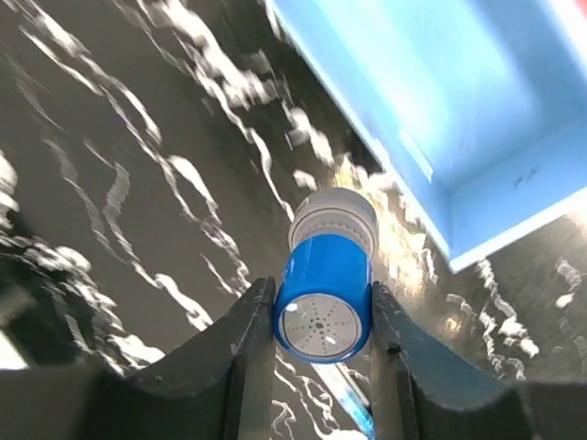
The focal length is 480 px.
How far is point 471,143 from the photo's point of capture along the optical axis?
223 millimetres

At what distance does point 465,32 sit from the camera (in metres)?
0.210

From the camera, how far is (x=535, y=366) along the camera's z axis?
0.255m

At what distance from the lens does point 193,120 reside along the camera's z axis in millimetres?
259

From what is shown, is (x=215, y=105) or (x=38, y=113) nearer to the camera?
(x=215, y=105)

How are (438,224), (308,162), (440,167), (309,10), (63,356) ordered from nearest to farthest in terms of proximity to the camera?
1. (438,224)
2. (309,10)
3. (440,167)
4. (308,162)
5. (63,356)

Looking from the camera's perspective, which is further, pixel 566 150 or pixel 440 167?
pixel 440 167

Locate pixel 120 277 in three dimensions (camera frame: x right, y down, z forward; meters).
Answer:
(-0.105, 0.035, 0.303)

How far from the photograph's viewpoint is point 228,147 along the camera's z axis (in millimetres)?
259

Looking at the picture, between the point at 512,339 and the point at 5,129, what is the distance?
310mm

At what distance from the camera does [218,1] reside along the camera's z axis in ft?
0.775

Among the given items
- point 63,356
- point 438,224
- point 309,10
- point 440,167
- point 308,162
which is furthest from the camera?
point 63,356

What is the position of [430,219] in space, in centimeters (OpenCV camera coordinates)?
(5.0, 0.0, 17.2)

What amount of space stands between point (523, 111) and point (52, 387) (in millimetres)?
225

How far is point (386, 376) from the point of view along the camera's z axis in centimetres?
8.4

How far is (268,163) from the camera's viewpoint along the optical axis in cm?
25.6

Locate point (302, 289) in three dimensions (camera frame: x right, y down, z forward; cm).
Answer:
(0.3, 1.9, 12.9)

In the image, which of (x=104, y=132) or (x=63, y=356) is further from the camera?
(x=63, y=356)

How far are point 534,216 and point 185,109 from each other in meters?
0.180

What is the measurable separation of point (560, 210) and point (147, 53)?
0.208 m

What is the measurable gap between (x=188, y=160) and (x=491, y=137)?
15.7 cm

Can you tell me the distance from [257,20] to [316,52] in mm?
83

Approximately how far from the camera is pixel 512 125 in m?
0.216
